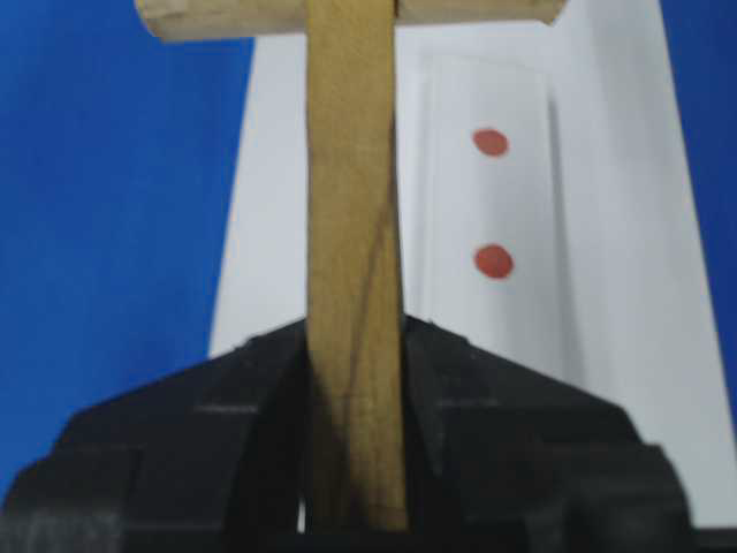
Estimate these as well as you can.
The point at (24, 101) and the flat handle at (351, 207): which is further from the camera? the point at (24, 101)
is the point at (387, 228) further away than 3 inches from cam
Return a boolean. true
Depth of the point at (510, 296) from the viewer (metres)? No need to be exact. 0.30 metres
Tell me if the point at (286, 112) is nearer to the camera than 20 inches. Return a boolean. true
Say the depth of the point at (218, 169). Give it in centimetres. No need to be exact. 33 centimetres
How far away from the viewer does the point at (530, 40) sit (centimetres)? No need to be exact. 39 centimetres
